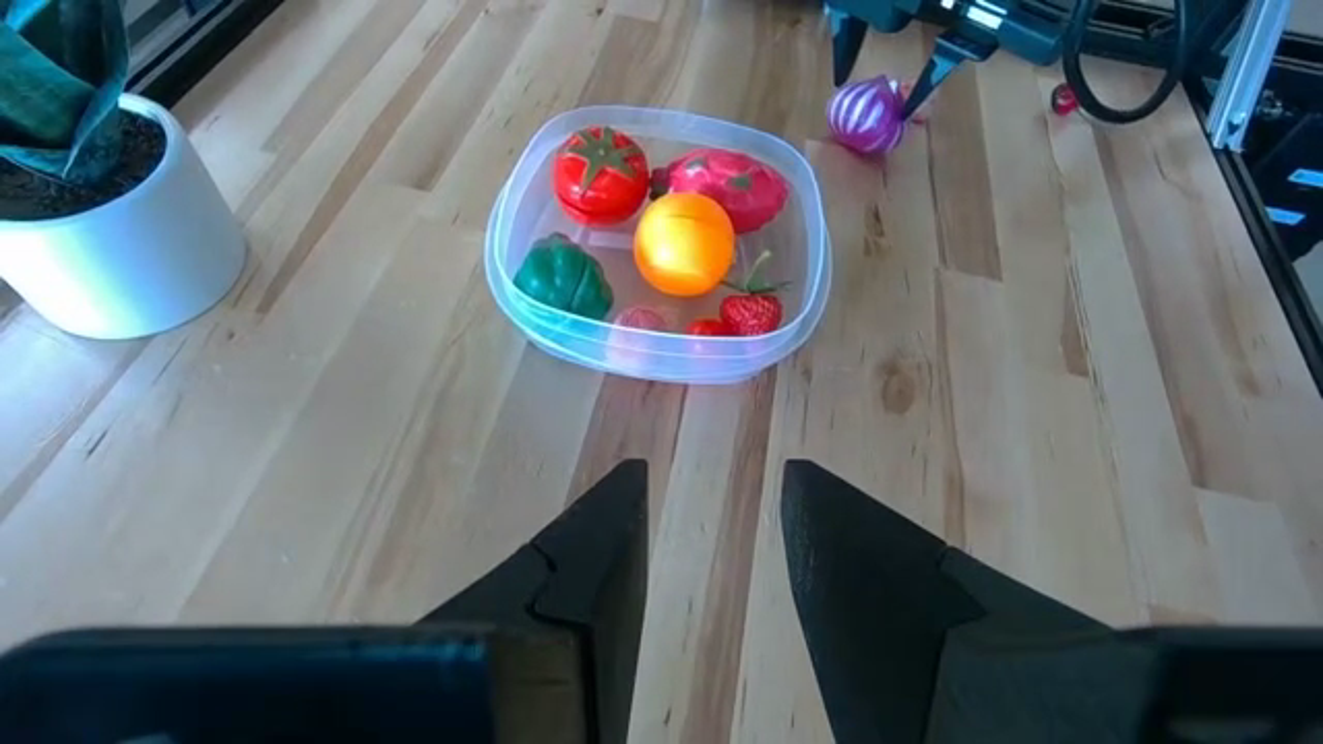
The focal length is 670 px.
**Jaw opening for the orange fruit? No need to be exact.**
Around 2in, I'd say.

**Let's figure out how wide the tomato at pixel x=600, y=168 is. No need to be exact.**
My estimate is 2in.

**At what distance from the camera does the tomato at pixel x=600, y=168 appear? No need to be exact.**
Estimated at 14in.

